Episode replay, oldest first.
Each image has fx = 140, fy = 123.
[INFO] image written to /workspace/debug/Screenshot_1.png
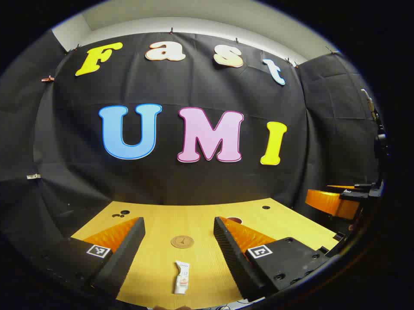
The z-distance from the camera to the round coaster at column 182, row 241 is four hundred sixteen millimetres.
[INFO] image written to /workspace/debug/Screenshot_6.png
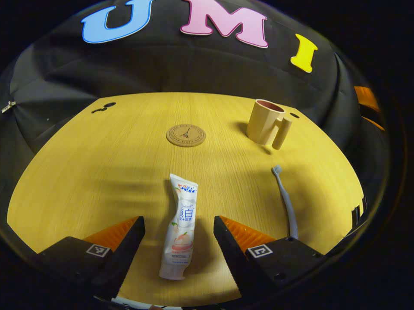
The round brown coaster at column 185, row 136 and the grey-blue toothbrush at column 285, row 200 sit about two hundred fifty millimetres from each other.
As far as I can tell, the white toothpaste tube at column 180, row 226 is one hundred twenty-eight millimetres from the camera.
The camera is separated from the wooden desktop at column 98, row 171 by one hundred eighty-five millimetres.
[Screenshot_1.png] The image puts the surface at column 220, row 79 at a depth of six hundred seventy-four millimetres.
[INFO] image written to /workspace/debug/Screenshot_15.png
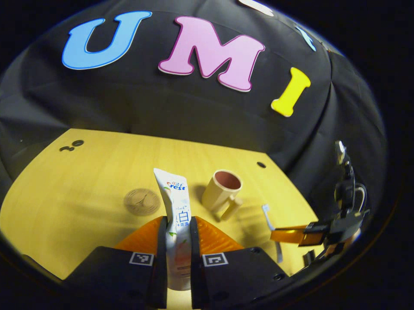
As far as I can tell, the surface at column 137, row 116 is four hundred eighty millimetres from the camera.
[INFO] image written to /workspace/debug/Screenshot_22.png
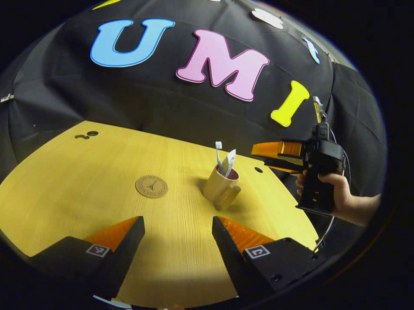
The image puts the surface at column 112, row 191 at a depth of two hundred fifty-seven millimetres.
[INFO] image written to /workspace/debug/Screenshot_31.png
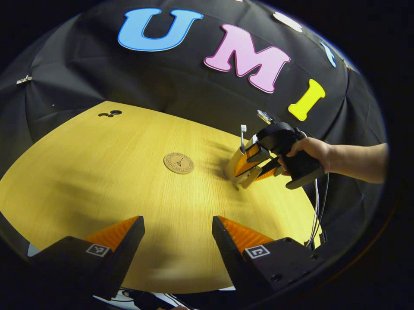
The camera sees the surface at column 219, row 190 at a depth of three hundred fifty-five millimetres.
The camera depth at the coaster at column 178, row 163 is three hundred seventy-four millimetres.
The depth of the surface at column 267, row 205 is three hundred ninety-one millimetres.
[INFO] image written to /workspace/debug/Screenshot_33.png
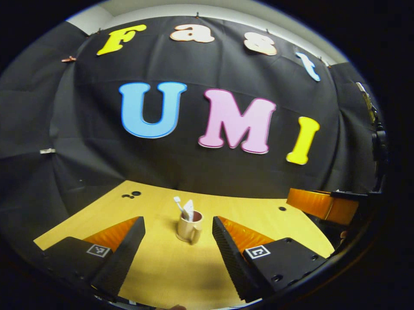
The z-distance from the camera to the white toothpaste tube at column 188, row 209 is three hundred seventy-four millimetres.
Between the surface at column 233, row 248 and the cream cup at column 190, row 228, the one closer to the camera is the surface at column 233, row 248.
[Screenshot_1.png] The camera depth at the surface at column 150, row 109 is six hundred eighteen millimetres.
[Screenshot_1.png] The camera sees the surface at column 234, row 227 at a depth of one hundred twenty millimetres.
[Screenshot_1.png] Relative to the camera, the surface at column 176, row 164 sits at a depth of seven hundred one millimetres.
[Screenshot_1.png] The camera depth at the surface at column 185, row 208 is seven hundred one millimetres.
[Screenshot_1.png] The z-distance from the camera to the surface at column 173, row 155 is six hundred eighty-nine millimetres.
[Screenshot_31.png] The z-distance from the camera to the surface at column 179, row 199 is two hundred eighty millimetres.
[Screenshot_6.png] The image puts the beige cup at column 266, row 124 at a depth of two hundred seventy-eight millimetres.
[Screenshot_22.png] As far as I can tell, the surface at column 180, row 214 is two hundred ninety-one millimetres from the camera.
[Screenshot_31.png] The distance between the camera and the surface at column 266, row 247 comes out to seventy-two millimetres.
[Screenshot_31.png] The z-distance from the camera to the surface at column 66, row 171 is one hundred seventy-eight millimetres.
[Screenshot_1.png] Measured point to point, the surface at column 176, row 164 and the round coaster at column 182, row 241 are four hundred thirty-three millimetres apart.
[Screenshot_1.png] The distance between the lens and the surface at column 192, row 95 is six hundred sixty-two millimetres.
